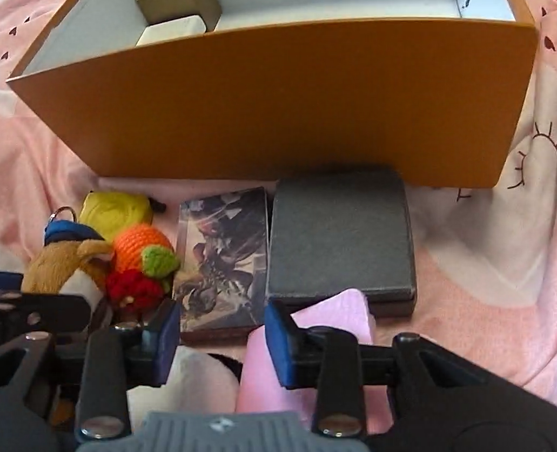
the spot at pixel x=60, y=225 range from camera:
8.6 inches
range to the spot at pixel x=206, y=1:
13.3 inches
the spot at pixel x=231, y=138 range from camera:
8.8 inches
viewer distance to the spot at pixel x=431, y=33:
5.3 inches
